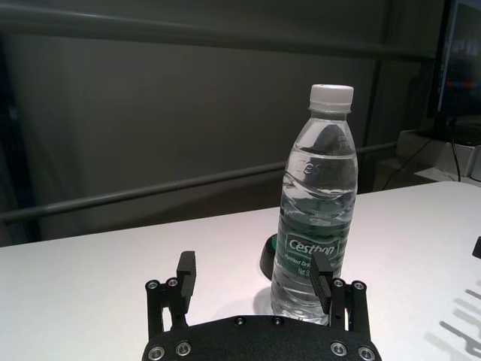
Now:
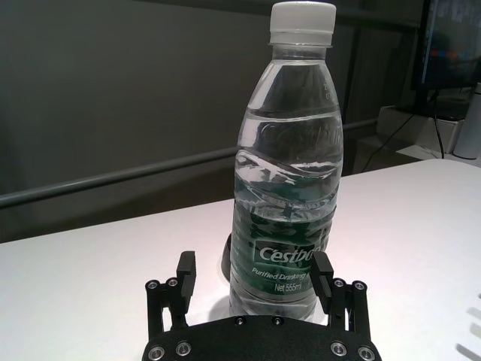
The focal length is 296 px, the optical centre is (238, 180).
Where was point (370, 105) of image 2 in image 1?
[390, 128]
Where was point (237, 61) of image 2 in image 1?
[266, 88]
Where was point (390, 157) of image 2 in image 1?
[408, 178]
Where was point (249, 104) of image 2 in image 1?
[294, 147]
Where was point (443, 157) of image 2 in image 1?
[459, 180]
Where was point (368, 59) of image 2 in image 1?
[389, 85]
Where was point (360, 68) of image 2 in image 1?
[380, 94]
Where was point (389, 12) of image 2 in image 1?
[409, 42]
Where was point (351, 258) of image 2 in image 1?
[365, 263]
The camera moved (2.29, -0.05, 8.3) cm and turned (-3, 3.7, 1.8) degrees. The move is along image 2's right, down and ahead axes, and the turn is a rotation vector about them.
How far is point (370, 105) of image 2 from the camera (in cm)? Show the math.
In image 1: (390, 128)
Lens distortion: small
Without the rotation = (390, 128) rotated by (3, -3.7, -1.8) degrees = (366, 109)
Parallax in x = 366 - 370 = -4 px, too small to triangulate
Estimated depth ≈ 131.1 cm
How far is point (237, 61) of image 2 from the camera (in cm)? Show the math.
In image 1: (266, 88)
Lens distortion: small
Without the rotation = (266, 88) rotated by (3, -3.7, -1.8) degrees = (244, 71)
Parallax in y = 71 - 61 = 10 px
Pixels from centre = 71 - 180 = -109 px
Depth = (focal length * move down - pixels from centre * move ahead) / parallax = (296 * (-0.05) - (-109) * 8.3) / 10 = (-14.8 - (-904.7)) / 10 = 889.9 / 10 = 89.0 cm
